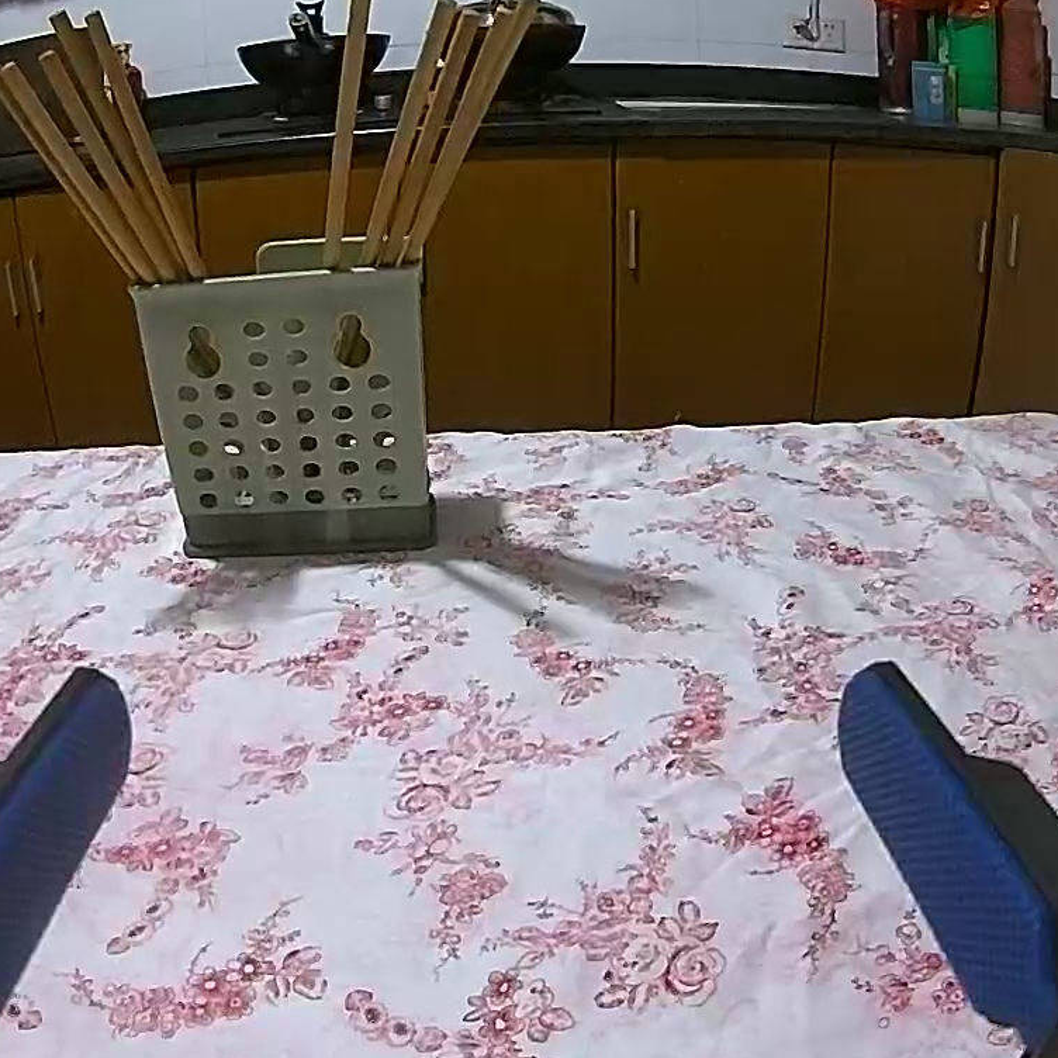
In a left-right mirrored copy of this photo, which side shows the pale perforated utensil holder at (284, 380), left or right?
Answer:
right
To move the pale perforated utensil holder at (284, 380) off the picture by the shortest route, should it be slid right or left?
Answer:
left
